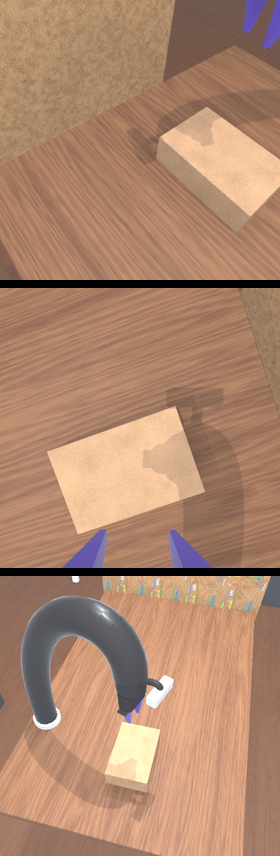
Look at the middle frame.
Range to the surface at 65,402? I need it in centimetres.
I'd say 38.4 cm.
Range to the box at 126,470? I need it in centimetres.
I'd say 32.7 cm.
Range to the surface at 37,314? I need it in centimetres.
I'd say 37.7 cm.
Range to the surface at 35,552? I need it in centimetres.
I'd say 39.9 cm.
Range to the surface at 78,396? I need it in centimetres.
I'd say 38.4 cm.
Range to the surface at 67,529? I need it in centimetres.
I'd say 39.6 cm.
